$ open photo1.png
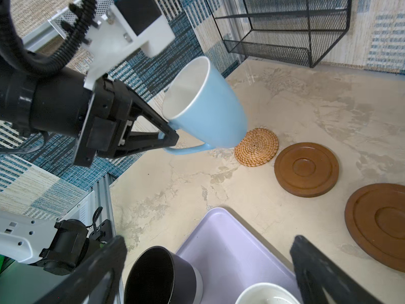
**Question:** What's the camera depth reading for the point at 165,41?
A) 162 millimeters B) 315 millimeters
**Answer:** A) 162 millimeters

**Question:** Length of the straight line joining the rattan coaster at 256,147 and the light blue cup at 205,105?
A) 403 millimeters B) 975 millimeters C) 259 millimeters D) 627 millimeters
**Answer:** C) 259 millimeters

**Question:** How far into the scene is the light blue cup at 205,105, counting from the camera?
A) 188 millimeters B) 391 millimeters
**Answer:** A) 188 millimeters

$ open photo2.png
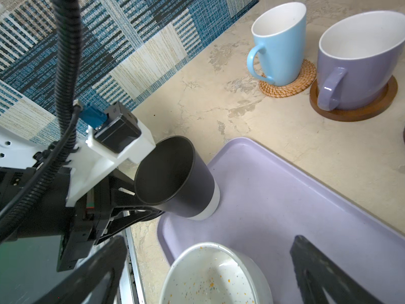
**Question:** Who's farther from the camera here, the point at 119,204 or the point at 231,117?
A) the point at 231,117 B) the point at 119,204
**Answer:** A) the point at 231,117

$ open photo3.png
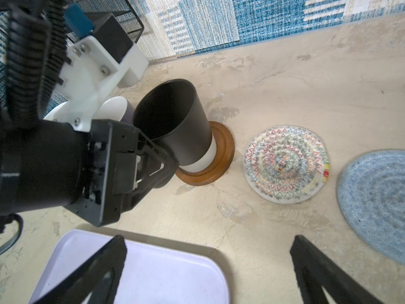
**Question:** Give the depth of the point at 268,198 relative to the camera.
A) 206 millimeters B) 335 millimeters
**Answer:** A) 206 millimeters

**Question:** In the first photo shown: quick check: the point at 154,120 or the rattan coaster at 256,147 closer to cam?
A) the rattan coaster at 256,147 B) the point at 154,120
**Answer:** B) the point at 154,120

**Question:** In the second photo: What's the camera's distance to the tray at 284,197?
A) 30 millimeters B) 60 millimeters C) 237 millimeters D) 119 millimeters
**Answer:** C) 237 millimeters

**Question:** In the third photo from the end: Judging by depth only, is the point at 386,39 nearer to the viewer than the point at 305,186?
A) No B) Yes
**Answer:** A) No

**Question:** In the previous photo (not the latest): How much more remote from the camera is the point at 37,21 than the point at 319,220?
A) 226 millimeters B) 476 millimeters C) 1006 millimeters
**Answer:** A) 226 millimeters

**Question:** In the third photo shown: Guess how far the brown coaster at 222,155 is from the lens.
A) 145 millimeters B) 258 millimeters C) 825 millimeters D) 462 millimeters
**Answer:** B) 258 millimeters

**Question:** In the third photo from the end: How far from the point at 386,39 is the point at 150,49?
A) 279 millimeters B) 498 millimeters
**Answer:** B) 498 millimeters

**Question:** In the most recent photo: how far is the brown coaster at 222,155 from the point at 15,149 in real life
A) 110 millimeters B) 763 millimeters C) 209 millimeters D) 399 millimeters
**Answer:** C) 209 millimeters

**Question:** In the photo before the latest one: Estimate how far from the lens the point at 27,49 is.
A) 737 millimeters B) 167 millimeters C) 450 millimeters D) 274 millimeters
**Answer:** C) 450 millimeters

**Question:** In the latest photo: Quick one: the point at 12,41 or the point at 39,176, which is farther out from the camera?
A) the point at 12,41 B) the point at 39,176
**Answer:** B) the point at 39,176

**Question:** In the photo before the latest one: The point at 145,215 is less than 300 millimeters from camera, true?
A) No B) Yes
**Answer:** B) Yes

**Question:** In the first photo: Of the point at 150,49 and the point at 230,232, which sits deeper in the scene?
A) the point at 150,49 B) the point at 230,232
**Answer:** B) the point at 230,232

